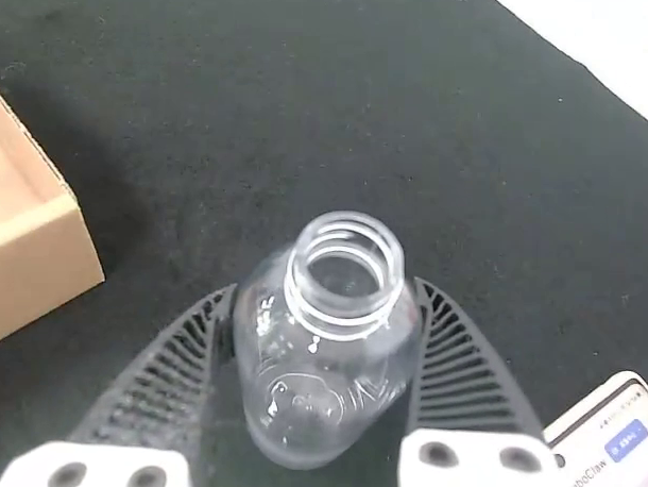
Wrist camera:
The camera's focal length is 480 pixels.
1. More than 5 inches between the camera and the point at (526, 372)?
yes
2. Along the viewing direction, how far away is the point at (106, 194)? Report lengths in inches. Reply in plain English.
8.6 inches from the camera.
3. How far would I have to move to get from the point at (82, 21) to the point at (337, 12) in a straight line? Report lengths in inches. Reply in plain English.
Somewhere around 6.3 inches.
